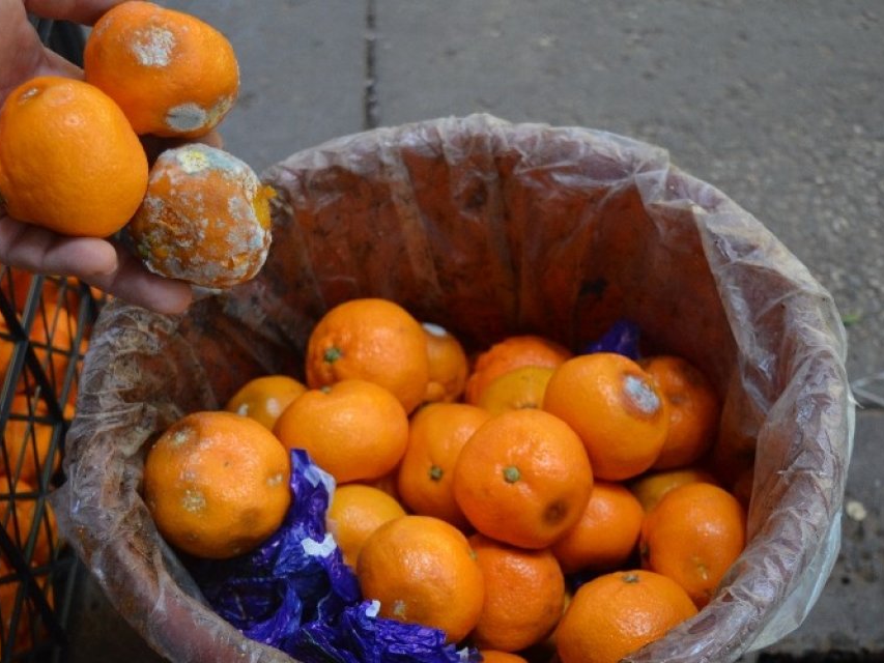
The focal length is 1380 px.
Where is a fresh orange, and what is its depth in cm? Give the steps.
Location: (66, 157)
Endpoints: (9, 94), (123, 224)
Size in the image = √((123 − 9)² + (224 − 94)²) = 173 px
Actual size ≈ 6.1 cm
Distance = focal length × actual size / size in the image = 1380 × 6.1 / 173 = 48.7 cm
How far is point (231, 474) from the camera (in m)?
0.578
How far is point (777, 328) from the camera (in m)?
0.605
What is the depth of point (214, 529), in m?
0.577
